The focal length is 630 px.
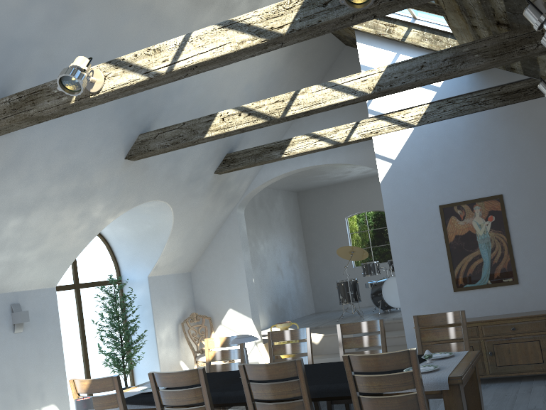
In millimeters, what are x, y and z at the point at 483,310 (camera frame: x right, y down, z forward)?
(2465, 1237, 7301)

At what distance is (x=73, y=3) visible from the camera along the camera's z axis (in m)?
5.27

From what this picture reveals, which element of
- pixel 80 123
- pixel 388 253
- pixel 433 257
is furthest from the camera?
pixel 388 253

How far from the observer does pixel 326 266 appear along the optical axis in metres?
15.0

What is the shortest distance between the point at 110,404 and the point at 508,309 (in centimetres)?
466

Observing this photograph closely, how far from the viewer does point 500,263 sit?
7238mm

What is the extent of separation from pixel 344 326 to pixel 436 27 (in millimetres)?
3820

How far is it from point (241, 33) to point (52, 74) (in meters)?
2.15

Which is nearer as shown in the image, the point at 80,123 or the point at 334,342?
the point at 80,123

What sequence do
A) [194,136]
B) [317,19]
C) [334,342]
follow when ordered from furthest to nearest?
1. [334,342]
2. [194,136]
3. [317,19]

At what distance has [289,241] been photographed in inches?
568

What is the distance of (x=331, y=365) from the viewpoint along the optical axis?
5.23 metres

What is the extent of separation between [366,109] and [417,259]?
2.70 metres

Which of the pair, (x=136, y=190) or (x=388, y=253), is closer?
(x=136, y=190)

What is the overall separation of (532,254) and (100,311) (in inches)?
229

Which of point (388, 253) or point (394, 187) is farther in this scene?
point (388, 253)

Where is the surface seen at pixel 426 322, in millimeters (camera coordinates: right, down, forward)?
(1387, 1060, 5655)

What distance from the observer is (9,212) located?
248 inches

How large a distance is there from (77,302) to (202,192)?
2315 mm

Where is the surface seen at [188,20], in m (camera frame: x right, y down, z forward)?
(-0.86, -1.87, 6.47)

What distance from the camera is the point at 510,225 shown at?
7.21m

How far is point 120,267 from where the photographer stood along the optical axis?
31.7 ft

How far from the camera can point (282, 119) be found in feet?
21.0
